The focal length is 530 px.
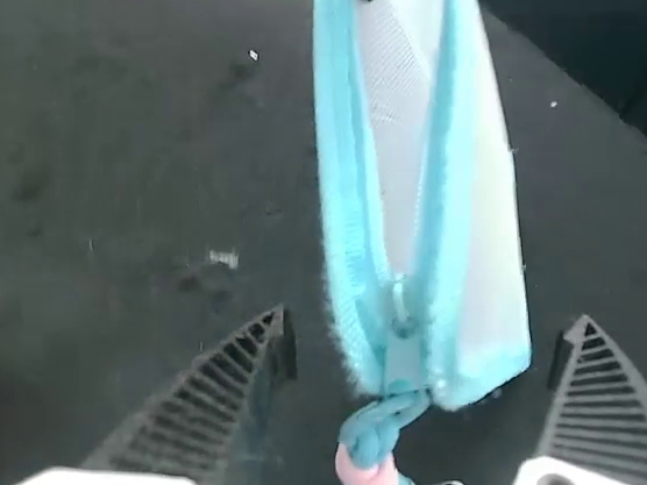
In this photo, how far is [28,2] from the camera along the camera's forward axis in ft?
1.121

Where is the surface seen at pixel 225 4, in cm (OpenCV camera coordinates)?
(-7.0, -17.1, 37.8)

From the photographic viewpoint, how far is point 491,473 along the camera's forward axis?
0.244 metres

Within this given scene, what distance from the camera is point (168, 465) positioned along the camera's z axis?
8.4 cm

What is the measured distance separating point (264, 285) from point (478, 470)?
13.3 centimetres

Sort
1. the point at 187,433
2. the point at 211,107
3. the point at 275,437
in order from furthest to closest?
1. the point at 211,107
2. the point at 275,437
3. the point at 187,433

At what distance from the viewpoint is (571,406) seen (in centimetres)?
9.4

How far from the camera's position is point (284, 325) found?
130mm

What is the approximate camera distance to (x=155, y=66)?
0.332 meters

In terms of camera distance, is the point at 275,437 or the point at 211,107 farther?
the point at 211,107

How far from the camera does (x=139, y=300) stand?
253 millimetres

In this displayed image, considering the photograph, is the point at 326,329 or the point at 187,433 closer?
the point at 187,433

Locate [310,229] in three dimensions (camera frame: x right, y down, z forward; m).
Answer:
(-0.007, -0.007, 0.291)

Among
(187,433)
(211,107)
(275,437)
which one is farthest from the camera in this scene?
(211,107)

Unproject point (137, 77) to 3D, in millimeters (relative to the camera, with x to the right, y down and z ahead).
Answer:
(-113, -101, 324)

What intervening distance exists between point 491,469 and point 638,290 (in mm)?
152

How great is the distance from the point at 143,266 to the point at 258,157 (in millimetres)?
93

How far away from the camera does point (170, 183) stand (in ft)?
0.948

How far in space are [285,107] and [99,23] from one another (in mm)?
133

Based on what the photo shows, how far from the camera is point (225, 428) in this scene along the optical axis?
0.092 meters

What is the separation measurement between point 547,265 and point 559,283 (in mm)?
12

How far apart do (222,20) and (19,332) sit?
0.243m

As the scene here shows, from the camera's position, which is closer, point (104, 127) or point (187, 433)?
point (187, 433)
